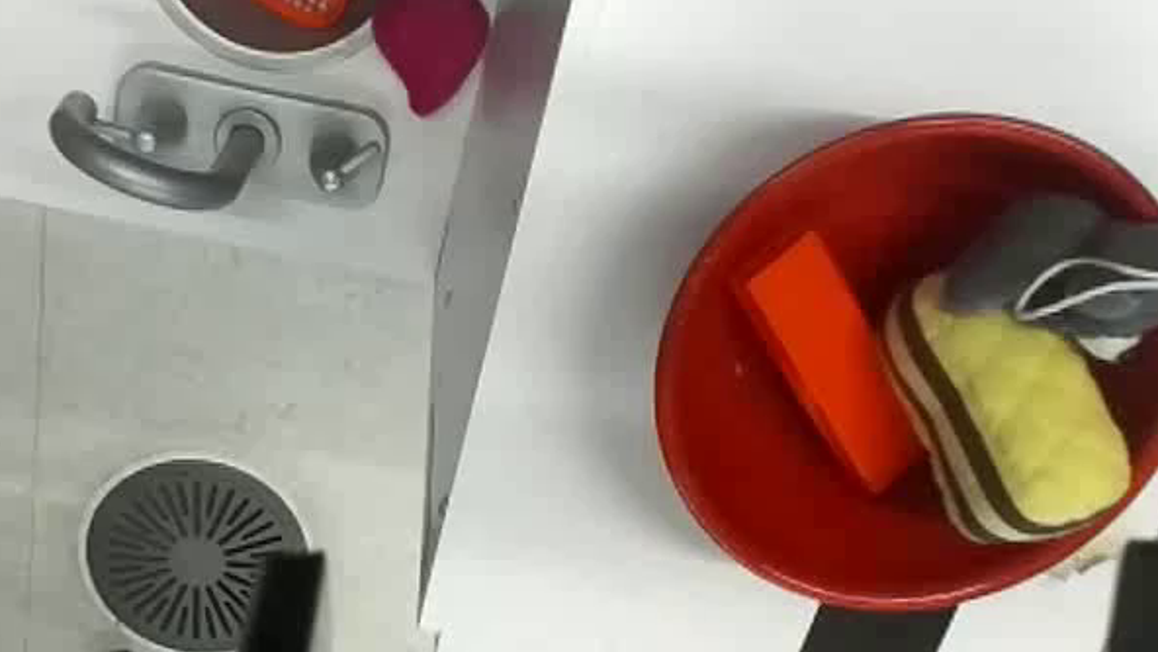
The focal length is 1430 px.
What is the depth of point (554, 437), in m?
0.499
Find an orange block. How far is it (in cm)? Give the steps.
Location: (804, 310)
Edge pixels: (795, 390), (878, 342)
Span in the image = sqrt((878 - 795)^2 + (390 - 342)^2) = 96 px
Physical span: about 3.2 cm
Depth = focal length * physical span / span in the image = 1430 * 3.2 / 96 = 47.7 cm
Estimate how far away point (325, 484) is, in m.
1.471
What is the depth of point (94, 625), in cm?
154.5
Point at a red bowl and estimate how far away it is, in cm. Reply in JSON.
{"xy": [900, 188], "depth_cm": 43.6}
